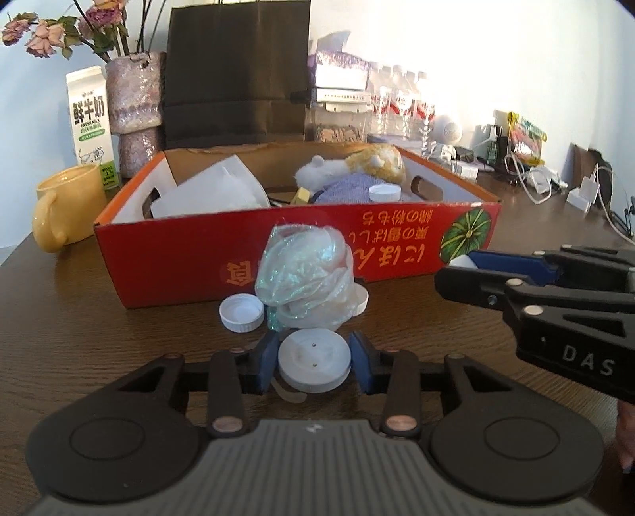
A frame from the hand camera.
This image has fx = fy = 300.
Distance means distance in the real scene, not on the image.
Q1. Distance between pixel (349, 199) and pixel (354, 389) please
A1. 187 millimeters

Q2. Work out how far pixel (566, 227) is from the camera's viewpoint.
A2. 405 millimeters

Q3. In terms of distance from the camera, by what margin does pixel (349, 199) exceed pixel (109, 319)?
A3. 101 millimeters

Q4. What is the Euclidean distance between pixel (566, 227) and pixel (361, 97)?
A4. 451 millimeters

Q5. Find the distance between pixel (361, 97) and the camera.
A5. 447 millimeters

